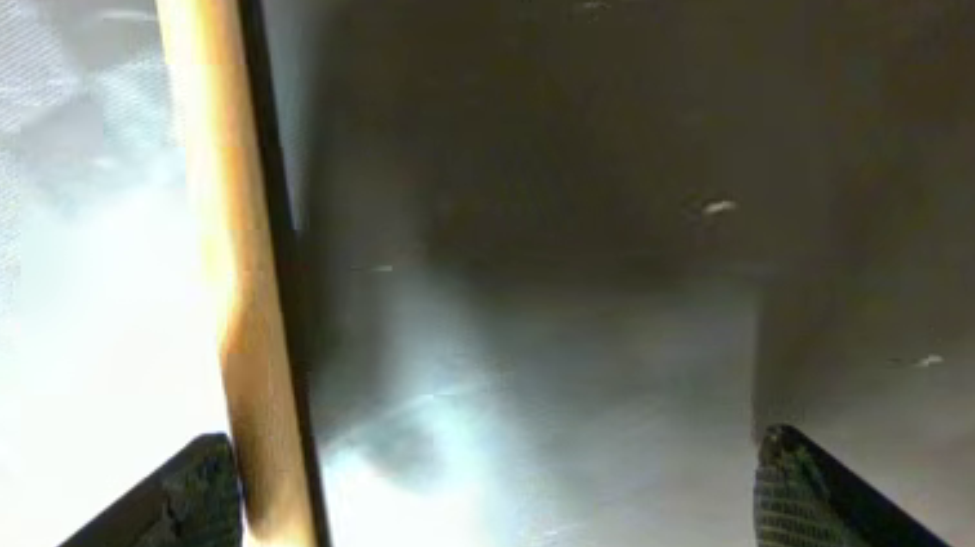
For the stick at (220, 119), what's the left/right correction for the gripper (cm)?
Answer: 3.0 centimeters left
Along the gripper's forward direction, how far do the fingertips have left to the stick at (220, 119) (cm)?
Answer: ~1.2 centimeters
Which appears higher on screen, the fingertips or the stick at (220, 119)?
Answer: the stick at (220, 119)
